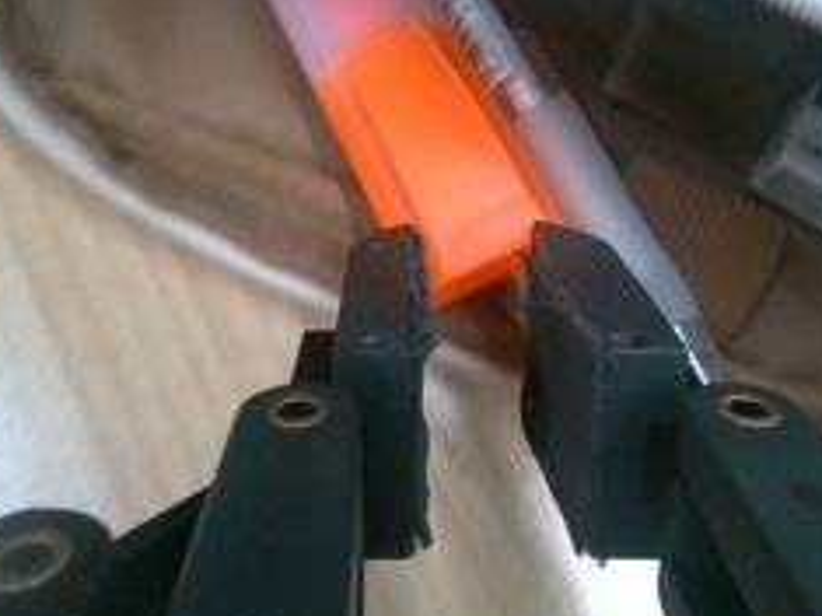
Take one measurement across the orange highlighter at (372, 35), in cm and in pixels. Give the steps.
Real span: about 2.2 cm
Opposite edges: (307, 72), (435, 0)
Span in the image = sqrt((435 - 307)^2 + (72 - 0)^2) = 147 px
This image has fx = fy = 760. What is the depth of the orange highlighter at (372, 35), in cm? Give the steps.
Distance = focal length * real span / span in the image = 760 * 2.2 / 147 = 11.4 cm
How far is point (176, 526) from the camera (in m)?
0.063
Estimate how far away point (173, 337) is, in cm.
12.4
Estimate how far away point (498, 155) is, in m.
0.101
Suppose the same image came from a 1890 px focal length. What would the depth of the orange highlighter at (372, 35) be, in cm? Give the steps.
Distance = focal length * real span / span in the image = 1890 * 2.2 / 147 = 28.3 cm
